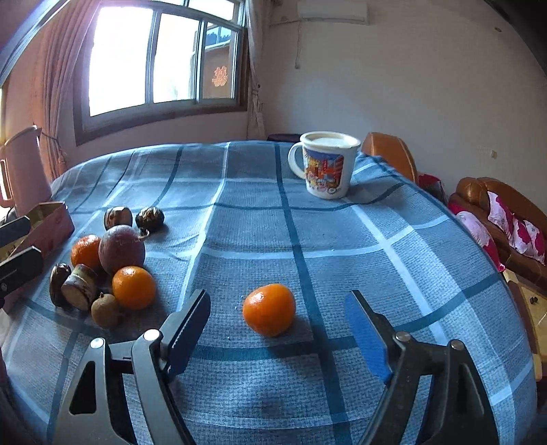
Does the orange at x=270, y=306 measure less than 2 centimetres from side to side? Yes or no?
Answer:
no
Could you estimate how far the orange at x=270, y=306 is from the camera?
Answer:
12.7 centimetres
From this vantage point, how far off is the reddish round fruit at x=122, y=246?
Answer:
14.8 centimetres
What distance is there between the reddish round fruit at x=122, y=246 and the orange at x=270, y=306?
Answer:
13.7 centimetres
